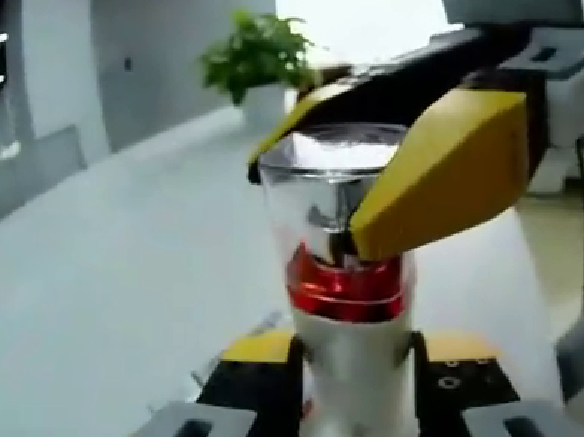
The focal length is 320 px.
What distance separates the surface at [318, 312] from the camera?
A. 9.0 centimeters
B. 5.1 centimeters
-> A
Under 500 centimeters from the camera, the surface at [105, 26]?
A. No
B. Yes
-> B
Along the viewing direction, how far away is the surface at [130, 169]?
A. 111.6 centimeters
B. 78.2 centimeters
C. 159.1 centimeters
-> B
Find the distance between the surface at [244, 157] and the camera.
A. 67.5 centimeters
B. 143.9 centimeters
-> A
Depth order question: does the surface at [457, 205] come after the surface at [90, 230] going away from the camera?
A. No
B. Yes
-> A
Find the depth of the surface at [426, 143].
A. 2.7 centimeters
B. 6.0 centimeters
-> B
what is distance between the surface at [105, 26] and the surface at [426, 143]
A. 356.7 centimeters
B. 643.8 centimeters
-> A
